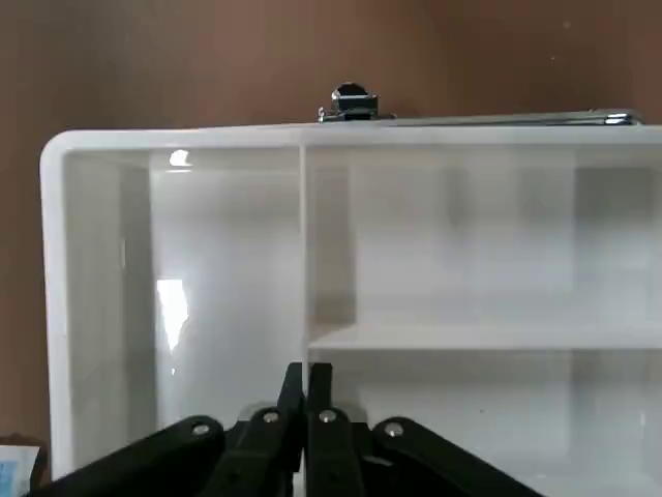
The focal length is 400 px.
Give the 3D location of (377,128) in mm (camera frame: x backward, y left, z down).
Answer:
(-140, -15, -44)

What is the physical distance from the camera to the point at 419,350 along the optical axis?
16.3 cm

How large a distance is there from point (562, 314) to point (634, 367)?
0.037 metres

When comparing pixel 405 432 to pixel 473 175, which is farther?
pixel 473 175

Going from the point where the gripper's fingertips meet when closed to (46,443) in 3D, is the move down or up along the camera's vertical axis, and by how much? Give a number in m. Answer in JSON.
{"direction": "down", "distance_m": 0.083}

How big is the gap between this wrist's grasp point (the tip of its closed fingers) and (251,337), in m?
0.033

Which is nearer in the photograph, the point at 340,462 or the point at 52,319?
the point at 340,462

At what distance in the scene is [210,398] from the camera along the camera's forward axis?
17.1cm

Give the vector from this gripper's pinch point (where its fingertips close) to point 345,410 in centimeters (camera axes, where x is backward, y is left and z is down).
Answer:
(-1.3, -1.4, 1.5)

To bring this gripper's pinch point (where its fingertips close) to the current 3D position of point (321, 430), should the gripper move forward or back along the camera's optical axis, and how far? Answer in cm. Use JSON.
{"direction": "back", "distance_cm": 5.4}

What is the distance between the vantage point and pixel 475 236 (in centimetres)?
16.3

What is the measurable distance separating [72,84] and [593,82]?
0.373 m

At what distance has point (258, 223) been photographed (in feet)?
0.550

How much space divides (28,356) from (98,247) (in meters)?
0.193

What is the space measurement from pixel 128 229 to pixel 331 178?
8.6cm

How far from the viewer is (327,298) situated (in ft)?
0.544

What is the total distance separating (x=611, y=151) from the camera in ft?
0.488

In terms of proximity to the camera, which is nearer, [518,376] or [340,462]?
[340,462]

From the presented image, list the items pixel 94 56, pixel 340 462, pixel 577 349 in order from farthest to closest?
1. pixel 94 56
2. pixel 577 349
3. pixel 340 462

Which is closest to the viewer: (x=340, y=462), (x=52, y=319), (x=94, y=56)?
(x=340, y=462)

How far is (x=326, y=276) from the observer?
0.543ft

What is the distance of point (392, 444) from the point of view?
9.8 cm

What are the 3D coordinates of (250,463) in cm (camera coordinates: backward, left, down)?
(-8.2, 1.7, 4.3)

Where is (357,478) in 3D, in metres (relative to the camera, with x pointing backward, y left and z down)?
(-0.077, -0.005, 0.044)

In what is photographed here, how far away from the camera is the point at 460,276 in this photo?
16.4 centimetres

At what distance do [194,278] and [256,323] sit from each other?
3.2cm

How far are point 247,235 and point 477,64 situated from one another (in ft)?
0.739
